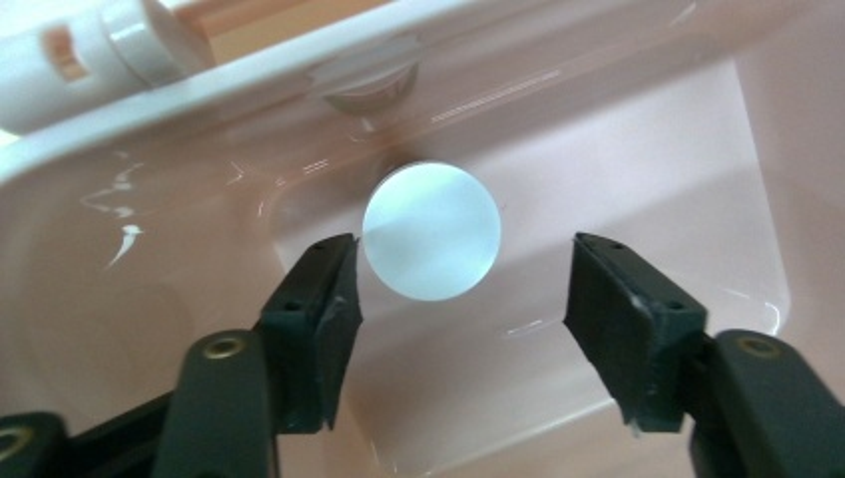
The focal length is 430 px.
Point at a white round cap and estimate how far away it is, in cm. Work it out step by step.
Position in the image: (433, 234)
Edges: (361, 231), (501, 231)
Span in pixels = 501 - 361 = 140 px
Physical span ~ 4.0 cm
Depth = focal length * physical span / span in pixels = 430 * 4.0 / 140 = 12.3 cm
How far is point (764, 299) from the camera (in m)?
0.20
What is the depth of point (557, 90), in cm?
17.3
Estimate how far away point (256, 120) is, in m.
0.16
